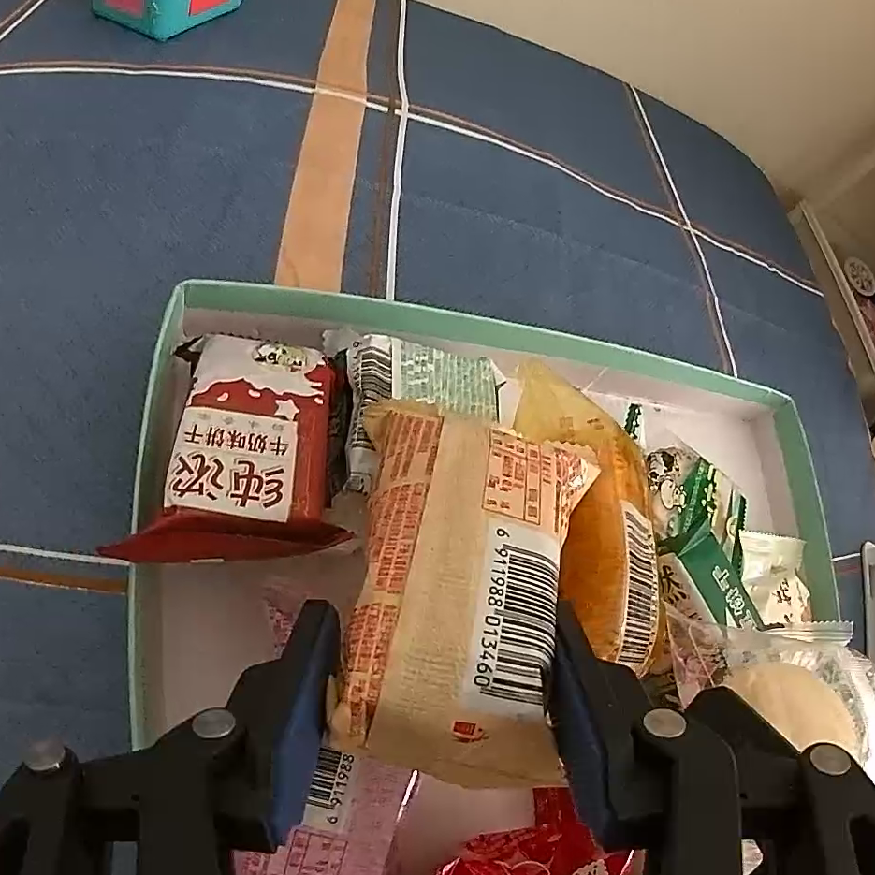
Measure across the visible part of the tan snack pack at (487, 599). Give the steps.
Actual size ≈ 3.6 cm
Endpoints: (363, 585), (555, 608)
Size in the image = √((555 - 363)² + (608 - 585)²) = 193 px
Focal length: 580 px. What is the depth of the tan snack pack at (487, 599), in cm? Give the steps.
Depth = focal length × actual size / size in the image = 580 × 3.6 / 193 = 10.8 cm
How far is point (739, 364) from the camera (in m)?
0.293
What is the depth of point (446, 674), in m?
0.092
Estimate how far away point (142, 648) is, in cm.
12.6
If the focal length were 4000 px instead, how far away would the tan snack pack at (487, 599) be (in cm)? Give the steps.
Depth = focal length × actual size / size in the image = 4000 × 3.6 / 193 = 74.6 cm
